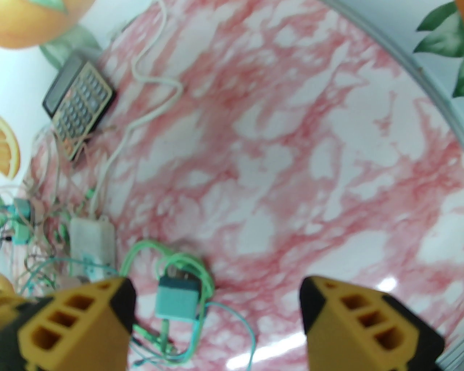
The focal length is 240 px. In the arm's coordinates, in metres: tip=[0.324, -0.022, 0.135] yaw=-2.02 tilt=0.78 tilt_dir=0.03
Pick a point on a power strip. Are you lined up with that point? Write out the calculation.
Power strip: pixel (92, 237)
Going straight down, the gripper lands at: (280, 254)
Offset right in the image ≈ -0.226 m
Offset up in the image ≈ 0.006 m
Image right, in the arm's axes = (cos(yaw), sin(yaw)) = (cos(-2.02), sin(-2.02)) = (-0.434, -0.901)
Image up, in the arm's axes = (-sin(yaw), cos(yaw)) = (0.901, -0.434)
Move = offset right · image right + offset up · image up = -0.226 · (-0.434, -0.901) + 0.006 · (0.901, -0.434) = (0.103, 0.201) m
New position = tip + move = (0.324, -0.022) + (0.103, 0.201) = (0.427, 0.179) m
Length of the move = √(0.103² + 0.201²) = 0.226 m
Lined up (within 0.02 m)? 0.226 ≥ 0.02, so no
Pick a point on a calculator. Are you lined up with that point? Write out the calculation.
Calculator: pixel (79, 95)
Going straight down, the gripper lands at: (280, 254)
Offset right in the image ≈ -0.303 m
Offset up in the image ≈ 0.233 m
Image right, in the arm's axes = (cos(yaw), sin(yaw)) = (cos(-2.02), sin(-2.02)) = (-0.434, -0.901)
Image up, in the arm's axes = (-sin(yaw), cos(yaw)) = (0.901, -0.434)
Move = offset right · image right + offset up · image up = -0.303 · (-0.434, -0.901) + 0.233 · (0.901, -0.434) = (0.341, 0.172) m
New position = tip + move = (0.324, -0.022) + (0.341, 0.172) = (0.665, 0.150) m
Length of the move = √(0.341² + 0.172²) = 0.382 m
Lined up (within 0.02 m)? 0.382 ≥ 0.02, so no
